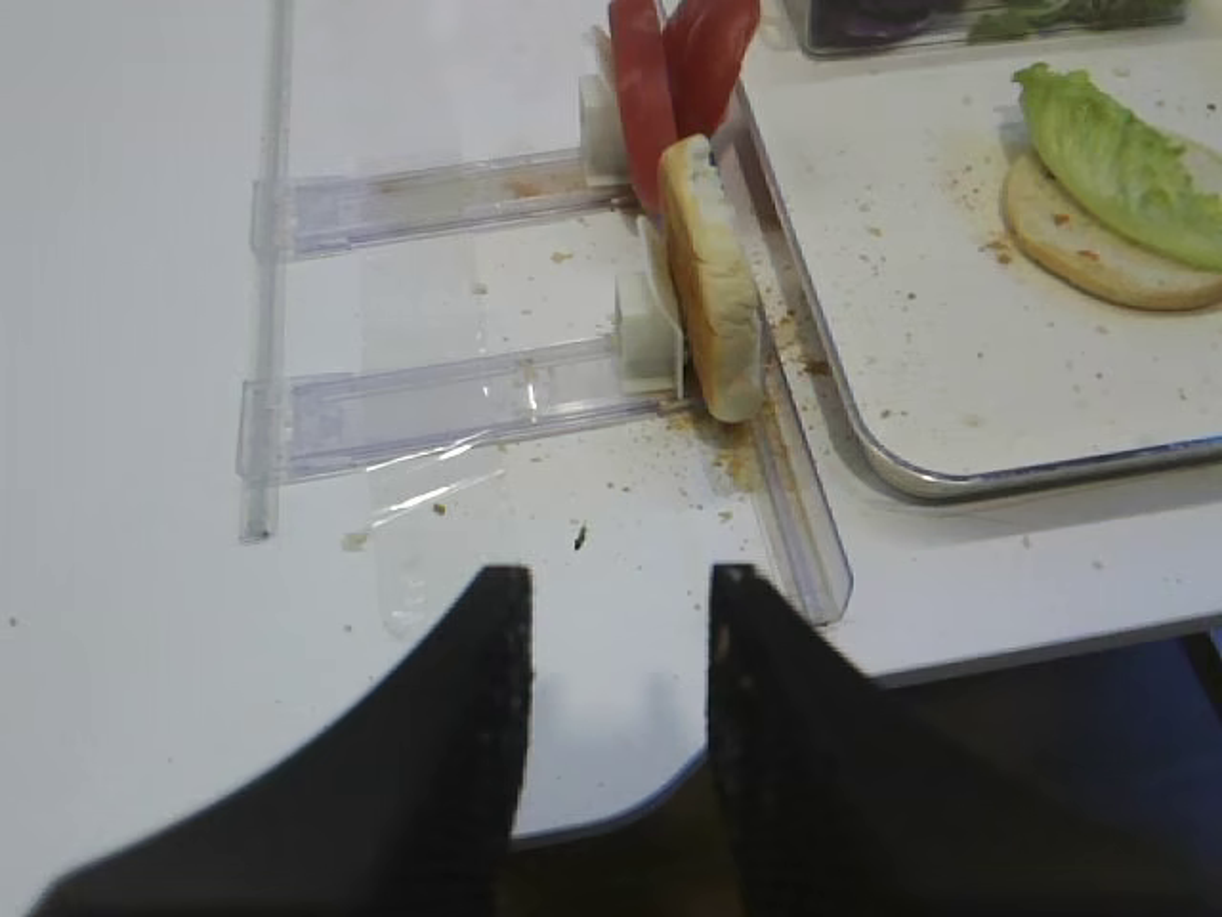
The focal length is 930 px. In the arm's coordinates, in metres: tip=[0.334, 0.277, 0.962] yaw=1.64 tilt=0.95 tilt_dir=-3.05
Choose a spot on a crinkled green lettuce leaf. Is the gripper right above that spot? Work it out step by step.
Crinkled green lettuce leaf: at (1121, 167)
Going straight down, the gripper lands at: (630, 841)
Gap right in the image ≈ 0.179 m
Gap up in the image ≈ 0.214 m
Image right, in the arm's axes = (cos(yaw), sin(yaw)) = (cos(1.64), sin(1.64)) = (-0.069, 0.998)
Image up, in the arm's axes = (-sin(yaw), cos(yaw)) = (-0.998, -0.069)
Move = gap right × image right + gap up × image up = 0.179 × (-0.069, 0.998) + 0.214 × (-0.998, -0.069) = (-0.226, 0.164) m
Goal = tip + move = (0.334, 0.277) + (-0.226, 0.164) = (0.108, 0.441) m
Distance to move = √((-0.226)² + 0.164²) = 0.279 m
Lined up (within 0.02 m)? 0.279 ≥ 0.02, so no
